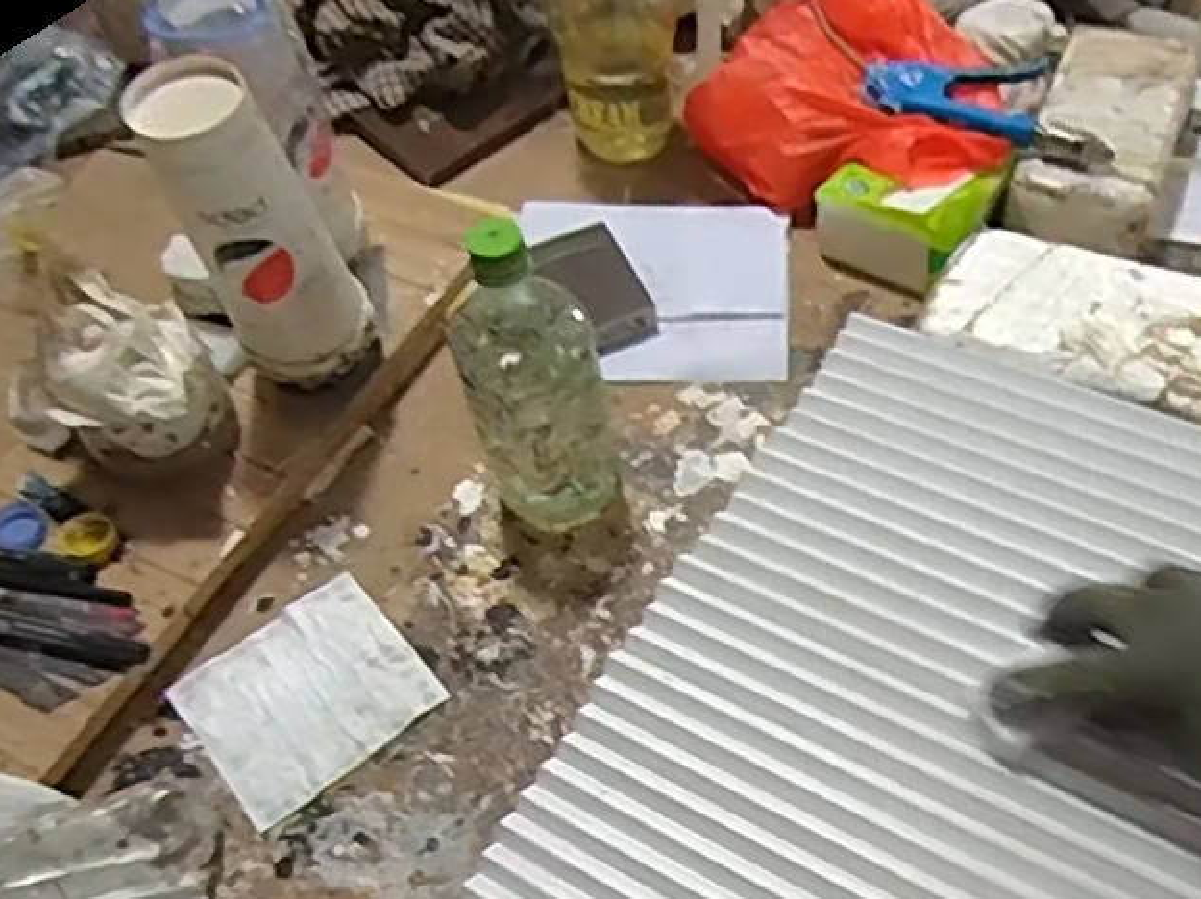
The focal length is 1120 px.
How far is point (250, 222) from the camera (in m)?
0.614
